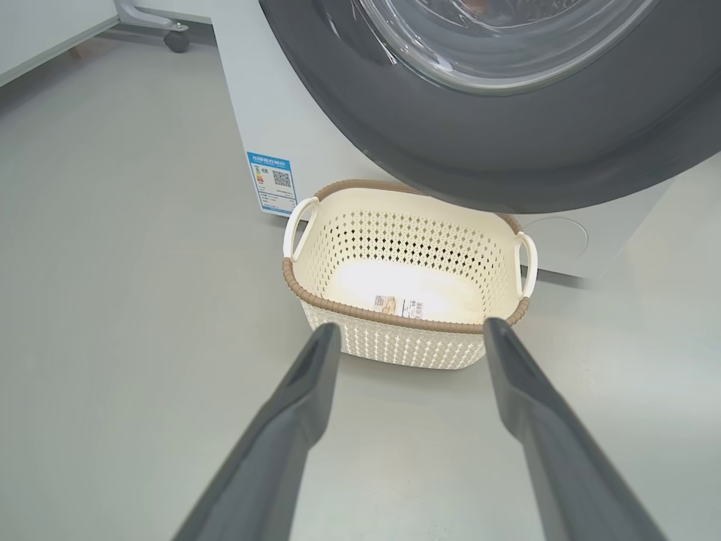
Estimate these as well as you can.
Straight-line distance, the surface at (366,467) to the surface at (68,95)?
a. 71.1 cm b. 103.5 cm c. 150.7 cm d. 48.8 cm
b.

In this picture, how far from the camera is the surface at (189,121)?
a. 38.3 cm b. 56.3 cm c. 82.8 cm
c.

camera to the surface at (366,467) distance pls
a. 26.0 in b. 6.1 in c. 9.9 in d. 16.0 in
d.

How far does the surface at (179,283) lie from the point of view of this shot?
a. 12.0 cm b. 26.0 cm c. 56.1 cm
c.

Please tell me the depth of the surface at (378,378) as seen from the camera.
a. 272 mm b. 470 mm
b.

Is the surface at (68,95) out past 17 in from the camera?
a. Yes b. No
a.

